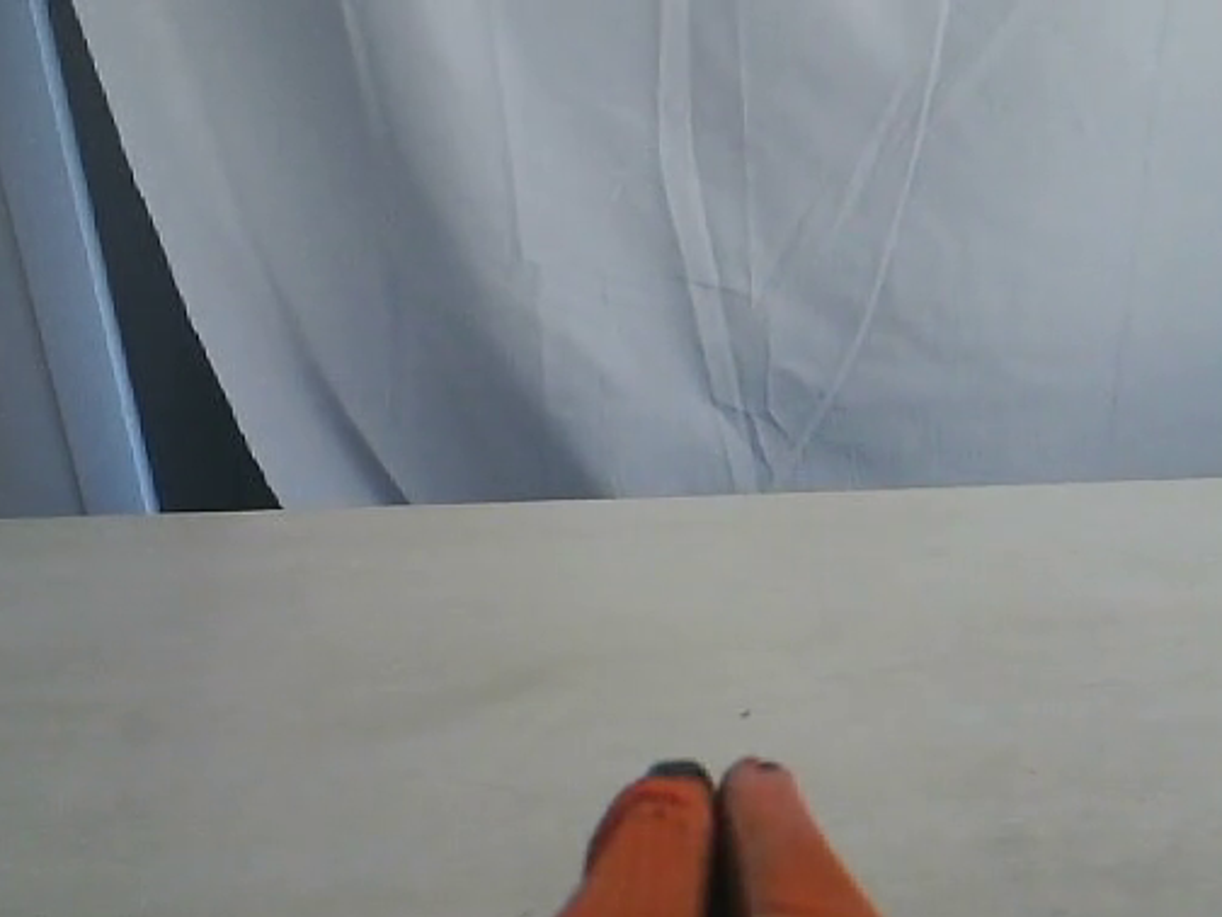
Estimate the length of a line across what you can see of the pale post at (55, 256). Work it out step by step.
True size ≈ 5.3 cm
Edges: (23, 264), (101, 245)
Size in the image = √((101 − 23)² + (264 − 245)²) = 80 px
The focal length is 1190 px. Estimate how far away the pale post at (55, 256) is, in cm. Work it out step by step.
Depth = focal length × true size / size in the image = 1190 × 5.3 / 80 = 78.8 cm
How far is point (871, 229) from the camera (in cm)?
77.9
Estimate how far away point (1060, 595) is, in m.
0.593
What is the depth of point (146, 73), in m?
0.713
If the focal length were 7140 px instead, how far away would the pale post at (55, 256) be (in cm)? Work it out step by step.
Depth = focal length × true size / size in the image = 7140 × 5.3 / 80 = 473.0 cm
